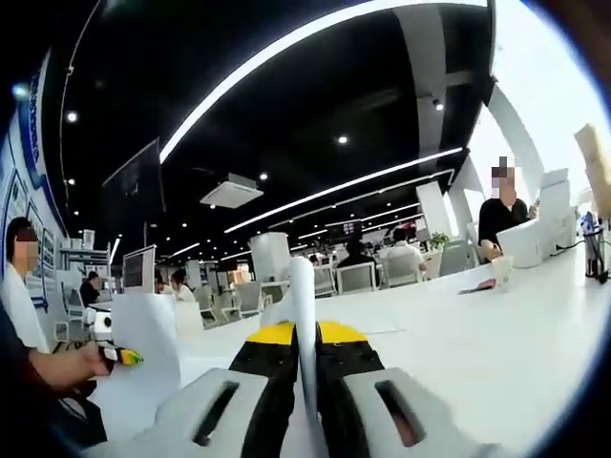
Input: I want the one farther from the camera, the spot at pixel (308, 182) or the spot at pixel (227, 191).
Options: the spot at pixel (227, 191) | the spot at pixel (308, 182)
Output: the spot at pixel (308, 182)
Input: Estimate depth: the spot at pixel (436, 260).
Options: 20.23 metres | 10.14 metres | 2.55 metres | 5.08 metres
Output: 2.55 metres
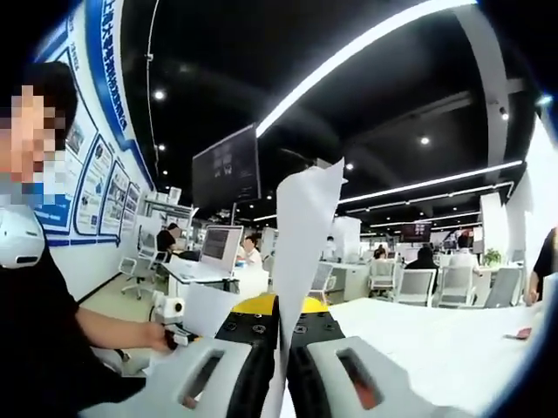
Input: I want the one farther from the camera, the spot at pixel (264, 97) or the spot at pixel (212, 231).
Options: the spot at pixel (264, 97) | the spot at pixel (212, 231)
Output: the spot at pixel (264, 97)
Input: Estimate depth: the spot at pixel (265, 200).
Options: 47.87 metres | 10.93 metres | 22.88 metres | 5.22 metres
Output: 5.22 metres
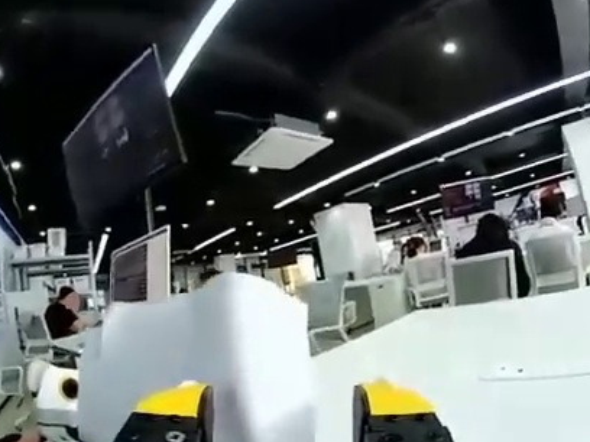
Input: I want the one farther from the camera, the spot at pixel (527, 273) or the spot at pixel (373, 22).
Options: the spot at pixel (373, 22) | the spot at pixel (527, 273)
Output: the spot at pixel (373, 22)
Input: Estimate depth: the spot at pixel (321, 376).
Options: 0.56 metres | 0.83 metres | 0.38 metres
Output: 0.56 metres
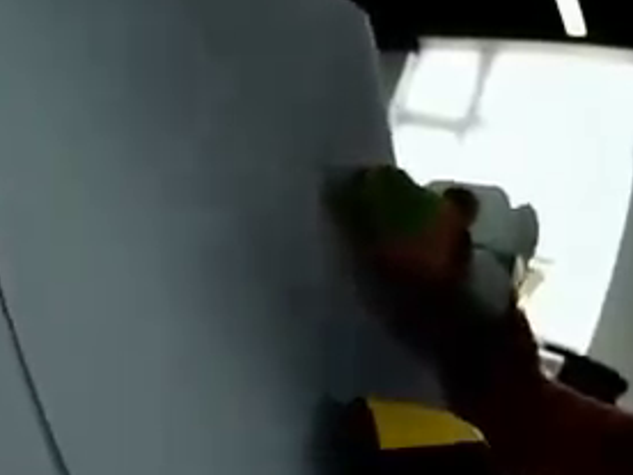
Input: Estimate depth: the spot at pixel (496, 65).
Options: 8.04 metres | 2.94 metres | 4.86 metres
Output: 2.94 metres
